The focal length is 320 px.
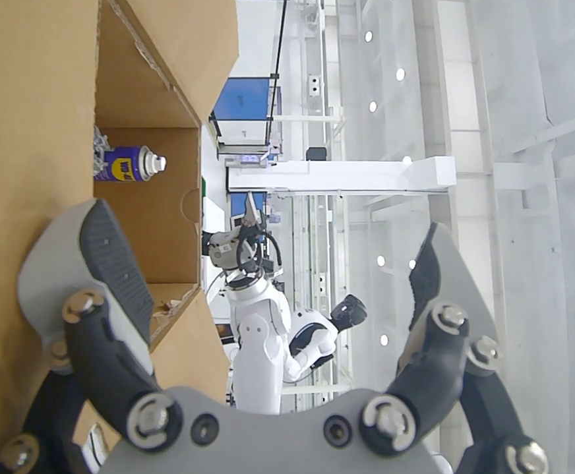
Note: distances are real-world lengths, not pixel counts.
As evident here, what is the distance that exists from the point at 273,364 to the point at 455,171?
15.969 feet

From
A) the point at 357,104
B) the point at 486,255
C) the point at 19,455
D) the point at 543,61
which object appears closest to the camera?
the point at 19,455

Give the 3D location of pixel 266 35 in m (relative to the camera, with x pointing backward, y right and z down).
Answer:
(-2.979, -0.211, -2.030)

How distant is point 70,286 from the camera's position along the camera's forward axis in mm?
80

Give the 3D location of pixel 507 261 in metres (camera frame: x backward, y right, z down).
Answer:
(-4.625, 3.153, 0.353)

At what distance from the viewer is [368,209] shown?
22.492 feet

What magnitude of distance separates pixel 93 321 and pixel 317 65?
23.410ft

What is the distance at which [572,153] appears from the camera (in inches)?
141.12

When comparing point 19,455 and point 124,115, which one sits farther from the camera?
point 124,115

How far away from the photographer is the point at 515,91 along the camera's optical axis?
3.997m

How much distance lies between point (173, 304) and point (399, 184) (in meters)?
5.572

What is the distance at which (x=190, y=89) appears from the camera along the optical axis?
32.4 cm

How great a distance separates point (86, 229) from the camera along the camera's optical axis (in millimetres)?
88

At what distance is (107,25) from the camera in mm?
191

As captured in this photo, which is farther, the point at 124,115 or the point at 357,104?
the point at 357,104

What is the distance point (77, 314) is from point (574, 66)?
495.1 cm

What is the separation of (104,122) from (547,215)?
16.497 ft

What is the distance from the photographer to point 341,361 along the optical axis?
22.811 ft

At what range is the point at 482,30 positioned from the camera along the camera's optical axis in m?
4.286

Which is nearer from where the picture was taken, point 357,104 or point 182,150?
point 182,150

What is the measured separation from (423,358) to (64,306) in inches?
3.44

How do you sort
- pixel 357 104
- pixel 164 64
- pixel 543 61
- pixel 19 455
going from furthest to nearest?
pixel 357 104, pixel 543 61, pixel 164 64, pixel 19 455

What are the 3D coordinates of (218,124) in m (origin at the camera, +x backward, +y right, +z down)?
(-4.958, -1.116, -1.833)
